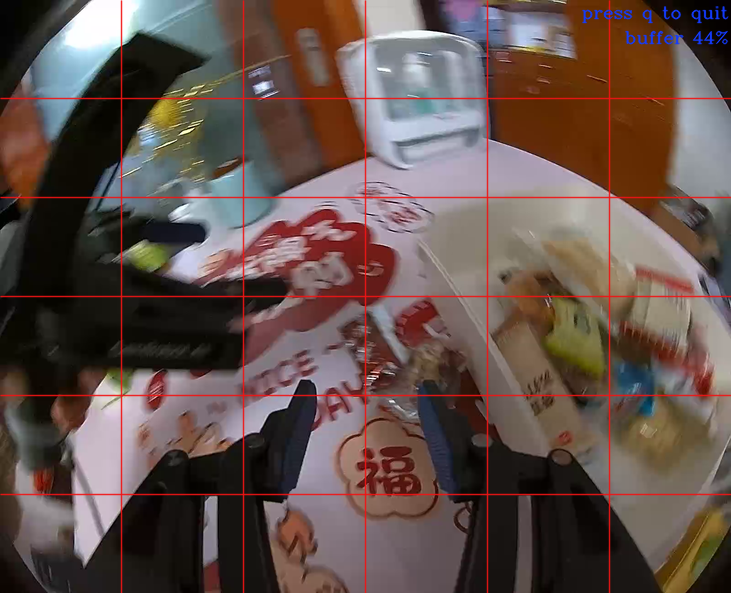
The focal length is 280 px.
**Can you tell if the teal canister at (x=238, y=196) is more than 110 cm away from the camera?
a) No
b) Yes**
a

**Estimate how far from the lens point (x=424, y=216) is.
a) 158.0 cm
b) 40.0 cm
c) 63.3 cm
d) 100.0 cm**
b

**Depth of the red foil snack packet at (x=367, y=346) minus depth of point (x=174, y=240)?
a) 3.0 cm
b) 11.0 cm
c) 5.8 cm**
b

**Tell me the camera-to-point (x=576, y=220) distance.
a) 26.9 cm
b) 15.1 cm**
a

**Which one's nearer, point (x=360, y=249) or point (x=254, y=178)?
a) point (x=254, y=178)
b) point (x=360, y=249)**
b

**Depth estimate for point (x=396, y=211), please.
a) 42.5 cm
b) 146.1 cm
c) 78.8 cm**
a

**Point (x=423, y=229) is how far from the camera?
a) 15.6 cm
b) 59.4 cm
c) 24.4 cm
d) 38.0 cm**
d

